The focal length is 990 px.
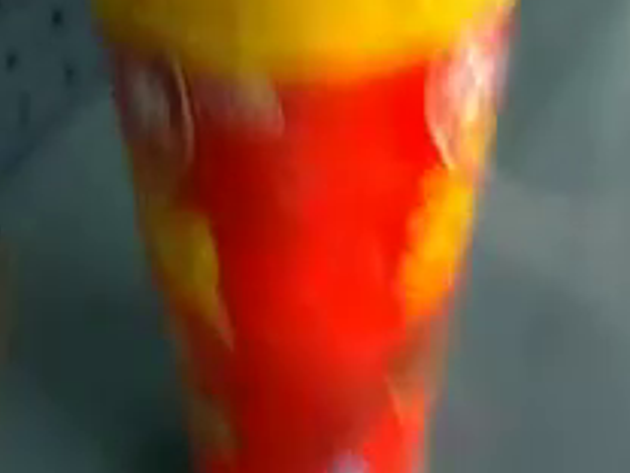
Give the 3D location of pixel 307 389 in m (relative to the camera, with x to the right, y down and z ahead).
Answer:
(-0.002, 0.033, 0.209)

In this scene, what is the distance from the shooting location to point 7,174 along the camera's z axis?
361 millimetres

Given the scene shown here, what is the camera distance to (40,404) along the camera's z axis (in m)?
0.291

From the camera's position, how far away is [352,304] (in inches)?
7.42

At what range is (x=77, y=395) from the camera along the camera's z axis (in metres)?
0.294

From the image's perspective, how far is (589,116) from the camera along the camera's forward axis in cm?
36.1

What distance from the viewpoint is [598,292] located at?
306 mm

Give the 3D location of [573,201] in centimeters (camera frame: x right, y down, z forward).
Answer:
(8.6, -1.1, 33.3)

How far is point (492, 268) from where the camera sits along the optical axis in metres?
0.316

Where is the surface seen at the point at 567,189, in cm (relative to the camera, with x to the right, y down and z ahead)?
(8.5, -1.5, 33.6)

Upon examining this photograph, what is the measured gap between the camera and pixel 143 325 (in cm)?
31.0

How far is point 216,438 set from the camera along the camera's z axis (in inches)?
9.22
